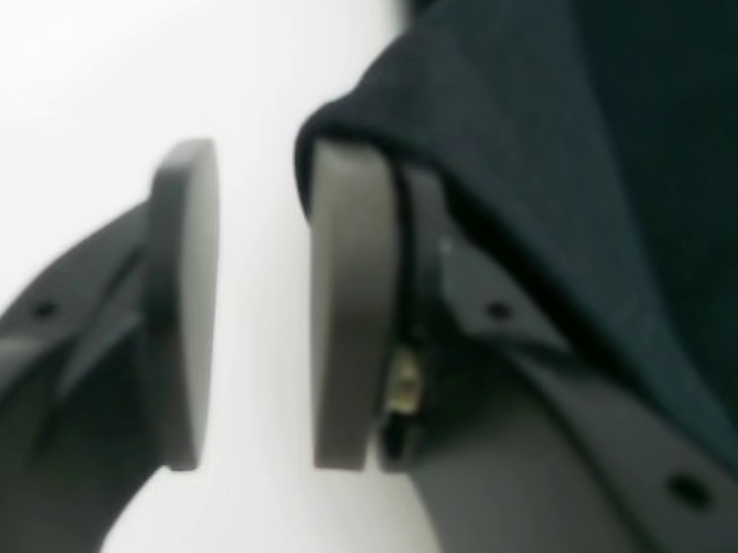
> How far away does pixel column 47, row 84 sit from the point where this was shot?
5.2 inches.
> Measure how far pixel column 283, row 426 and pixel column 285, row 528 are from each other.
0.8 inches.
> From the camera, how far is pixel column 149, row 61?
5.2 inches.
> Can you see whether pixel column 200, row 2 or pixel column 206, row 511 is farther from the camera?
Pixel column 206, row 511.
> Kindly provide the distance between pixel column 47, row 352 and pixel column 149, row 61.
2.9 inches.
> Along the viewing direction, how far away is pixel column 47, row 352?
2.9 inches.
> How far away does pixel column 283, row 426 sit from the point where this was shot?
5.8 inches.
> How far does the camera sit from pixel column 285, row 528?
6.0 inches.
